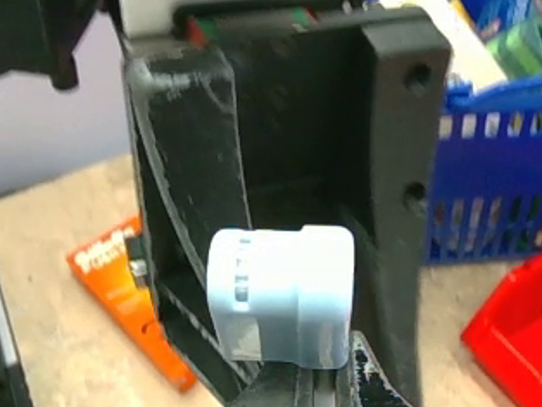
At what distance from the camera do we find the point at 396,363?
17.7cm

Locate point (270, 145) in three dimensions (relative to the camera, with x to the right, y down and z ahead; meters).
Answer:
(0.000, -0.015, 0.180)

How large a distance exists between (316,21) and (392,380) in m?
0.094

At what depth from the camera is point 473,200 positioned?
0.527 metres

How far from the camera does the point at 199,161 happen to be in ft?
0.510

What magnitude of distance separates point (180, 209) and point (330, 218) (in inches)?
2.04

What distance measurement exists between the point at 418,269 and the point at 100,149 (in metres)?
0.656

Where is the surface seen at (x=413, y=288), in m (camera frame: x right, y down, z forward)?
(0.038, 0.023, 0.179)

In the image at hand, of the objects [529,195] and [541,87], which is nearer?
[541,87]

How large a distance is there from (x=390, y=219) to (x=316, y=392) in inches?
2.85

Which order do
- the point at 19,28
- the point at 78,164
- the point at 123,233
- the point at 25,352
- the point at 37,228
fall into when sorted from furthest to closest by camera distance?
the point at 78,164, the point at 37,228, the point at 123,233, the point at 25,352, the point at 19,28

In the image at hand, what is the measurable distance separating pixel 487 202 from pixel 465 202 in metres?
0.018

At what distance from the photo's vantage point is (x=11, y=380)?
559 millimetres

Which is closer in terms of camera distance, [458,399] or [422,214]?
[422,214]

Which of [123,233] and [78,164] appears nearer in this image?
[123,233]

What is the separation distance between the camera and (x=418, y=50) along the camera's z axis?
0.160 m

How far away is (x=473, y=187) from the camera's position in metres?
0.513

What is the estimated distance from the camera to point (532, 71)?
563 millimetres

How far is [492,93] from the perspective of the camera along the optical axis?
43.0 cm

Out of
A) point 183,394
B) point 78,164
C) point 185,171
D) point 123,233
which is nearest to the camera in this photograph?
point 185,171

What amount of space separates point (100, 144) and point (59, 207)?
107 millimetres

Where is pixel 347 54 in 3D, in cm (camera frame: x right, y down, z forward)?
(1.9, -3.6, 16.8)

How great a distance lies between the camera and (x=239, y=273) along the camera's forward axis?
102 millimetres
